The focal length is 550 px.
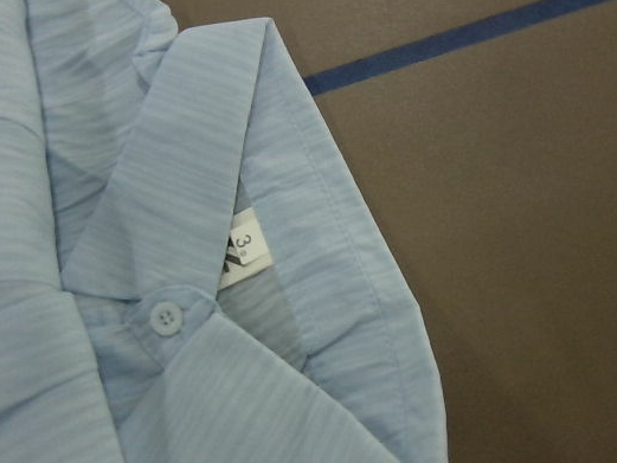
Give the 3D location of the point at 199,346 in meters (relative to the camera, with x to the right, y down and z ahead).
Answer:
(-0.039, 0.041, 0.199)

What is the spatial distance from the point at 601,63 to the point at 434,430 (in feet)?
0.52

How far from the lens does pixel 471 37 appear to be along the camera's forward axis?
0.23 m

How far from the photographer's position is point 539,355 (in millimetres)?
186

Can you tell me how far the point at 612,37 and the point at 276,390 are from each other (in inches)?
7.53

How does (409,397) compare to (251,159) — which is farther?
(251,159)

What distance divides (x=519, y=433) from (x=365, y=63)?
6.00 inches

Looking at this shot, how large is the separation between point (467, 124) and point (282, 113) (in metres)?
0.07

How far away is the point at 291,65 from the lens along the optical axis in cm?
22.8

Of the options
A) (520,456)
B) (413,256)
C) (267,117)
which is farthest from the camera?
(267,117)

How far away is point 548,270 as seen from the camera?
0.19 m

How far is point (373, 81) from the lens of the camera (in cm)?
22.5

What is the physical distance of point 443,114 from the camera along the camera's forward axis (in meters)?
0.22

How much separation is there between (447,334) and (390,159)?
70 millimetres

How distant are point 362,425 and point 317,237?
0.07 metres

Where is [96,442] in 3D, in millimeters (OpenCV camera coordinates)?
(-72, 72, 190)

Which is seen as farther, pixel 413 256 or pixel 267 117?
pixel 267 117

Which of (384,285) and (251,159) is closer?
(384,285)

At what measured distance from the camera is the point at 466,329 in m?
0.19

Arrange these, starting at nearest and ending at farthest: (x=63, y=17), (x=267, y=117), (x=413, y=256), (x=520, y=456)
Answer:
(x=520, y=456)
(x=413, y=256)
(x=267, y=117)
(x=63, y=17)

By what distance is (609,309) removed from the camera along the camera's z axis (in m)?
0.19

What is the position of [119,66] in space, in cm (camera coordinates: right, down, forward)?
(-8.3, -7.2, 24.1)

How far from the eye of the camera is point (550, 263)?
0.19 metres
